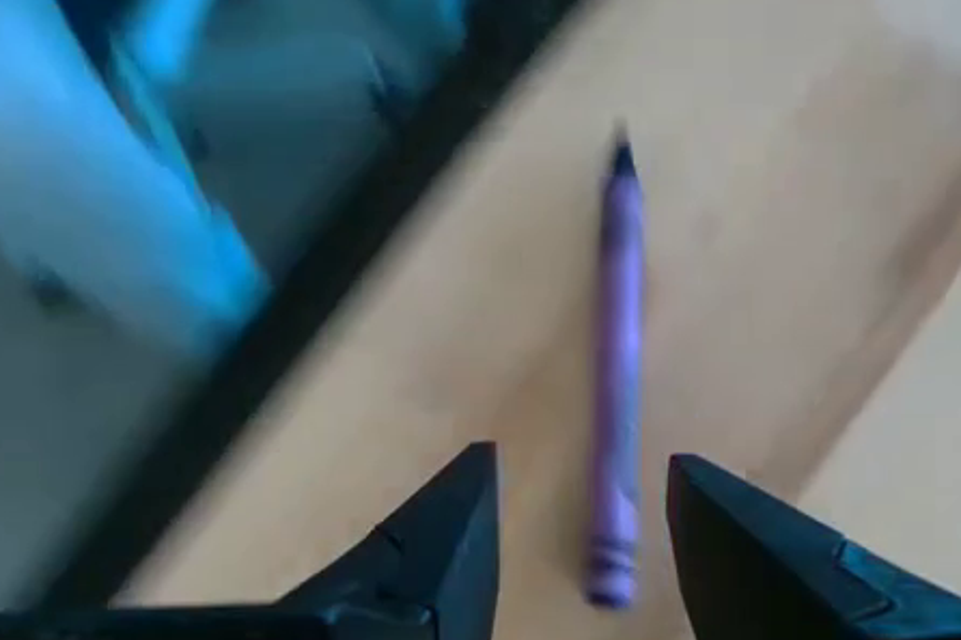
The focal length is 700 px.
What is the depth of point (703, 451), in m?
0.136
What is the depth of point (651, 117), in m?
0.152
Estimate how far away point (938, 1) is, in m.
0.147
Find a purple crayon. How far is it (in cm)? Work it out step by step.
Location: (615, 529)
Edge pixels: (611, 606), (628, 141)
Size in the image = sqrt((628 - 611)^2 + (606 - 141)^2) = 465 px
Real size ≈ 9.5 cm
Distance = focal length * real size / size in the image = 700 * 9.5 / 465 = 14.3 cm
